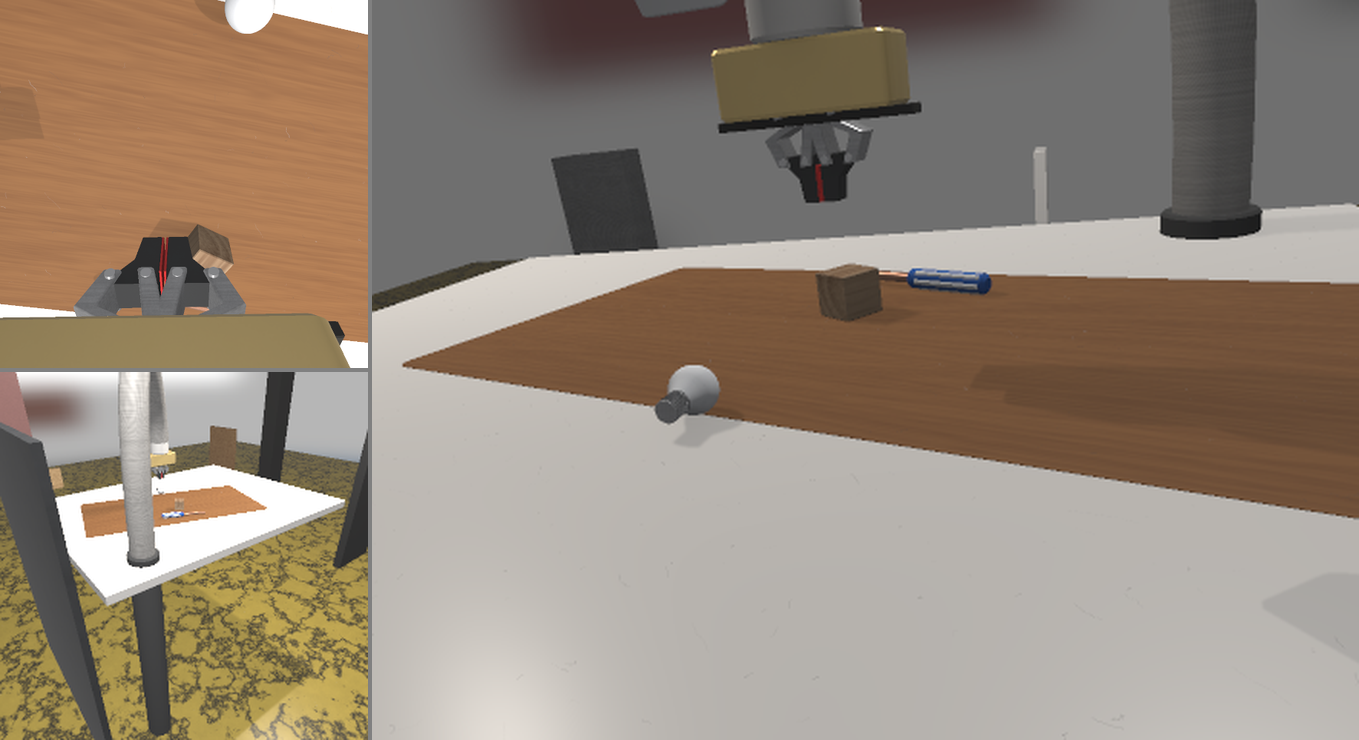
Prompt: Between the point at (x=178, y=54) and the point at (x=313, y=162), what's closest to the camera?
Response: point at (x=178, y=54)

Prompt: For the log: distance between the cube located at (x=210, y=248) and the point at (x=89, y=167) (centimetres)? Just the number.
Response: 12.2

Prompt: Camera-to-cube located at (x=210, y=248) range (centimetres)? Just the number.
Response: 24.1

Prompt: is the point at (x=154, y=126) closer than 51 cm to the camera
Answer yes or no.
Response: yes

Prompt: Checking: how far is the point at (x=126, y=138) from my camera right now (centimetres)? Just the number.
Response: 21.9

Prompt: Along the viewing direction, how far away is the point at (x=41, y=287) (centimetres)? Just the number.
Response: 30.5

